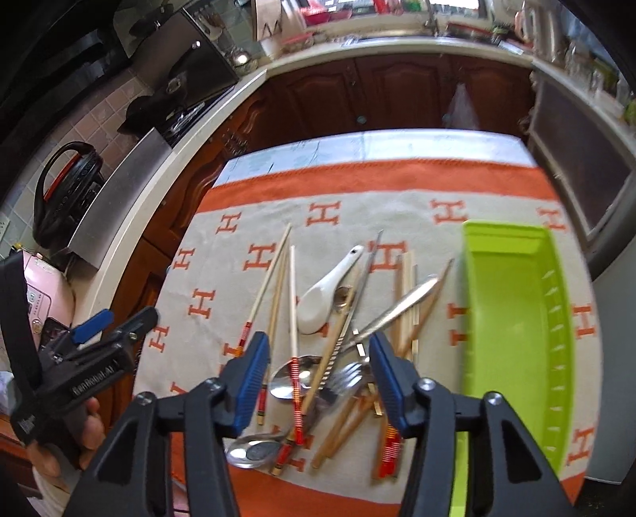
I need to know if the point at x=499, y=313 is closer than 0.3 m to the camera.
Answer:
Yes
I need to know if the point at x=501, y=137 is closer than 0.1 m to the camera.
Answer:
No
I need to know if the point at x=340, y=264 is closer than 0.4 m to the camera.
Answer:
Yes
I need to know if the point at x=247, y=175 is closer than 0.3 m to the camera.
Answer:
No
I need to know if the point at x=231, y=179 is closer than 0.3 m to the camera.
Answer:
No
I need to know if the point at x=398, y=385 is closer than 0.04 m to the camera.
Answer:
No
